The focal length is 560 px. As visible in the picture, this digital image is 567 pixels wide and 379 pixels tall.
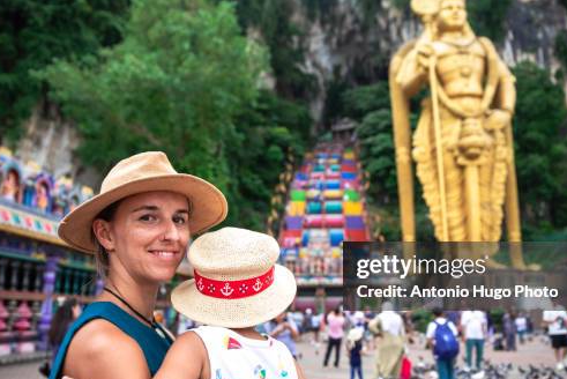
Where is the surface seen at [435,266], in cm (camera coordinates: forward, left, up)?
(299, -81, -41)

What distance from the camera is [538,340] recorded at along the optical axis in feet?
50.9

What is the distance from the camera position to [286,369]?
1498mm

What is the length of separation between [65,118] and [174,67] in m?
6.20

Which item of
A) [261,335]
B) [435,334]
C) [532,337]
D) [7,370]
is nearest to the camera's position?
[261,335]

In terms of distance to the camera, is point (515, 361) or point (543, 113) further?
point (543, 113)

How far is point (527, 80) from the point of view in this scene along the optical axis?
29.1 m

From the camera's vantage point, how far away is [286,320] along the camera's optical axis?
768cm

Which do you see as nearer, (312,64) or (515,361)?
(515,361)

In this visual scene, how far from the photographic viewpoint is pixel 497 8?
3174 cm

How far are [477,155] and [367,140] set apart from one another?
20652 millimetres

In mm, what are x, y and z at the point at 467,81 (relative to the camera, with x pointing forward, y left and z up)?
(11749, -3805, 2237)

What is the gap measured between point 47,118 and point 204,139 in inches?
264

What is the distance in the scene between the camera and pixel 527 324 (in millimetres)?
16012

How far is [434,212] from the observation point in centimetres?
1206

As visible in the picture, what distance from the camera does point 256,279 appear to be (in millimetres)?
1526

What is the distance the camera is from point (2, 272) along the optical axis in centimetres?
998

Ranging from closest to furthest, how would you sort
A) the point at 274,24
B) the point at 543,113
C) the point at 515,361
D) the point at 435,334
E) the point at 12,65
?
the point at 435,334 → the point at 515,361 → the point at 12,65 → the point at 543,113 → the point at 274,24

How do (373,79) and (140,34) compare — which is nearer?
(140,34)

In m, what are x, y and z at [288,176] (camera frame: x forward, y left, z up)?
(34.02, -0.28, 0.80)

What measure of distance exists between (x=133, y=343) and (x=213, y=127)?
17.5 metres

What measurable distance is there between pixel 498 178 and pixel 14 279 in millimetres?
10044

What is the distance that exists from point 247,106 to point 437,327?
23.4 m
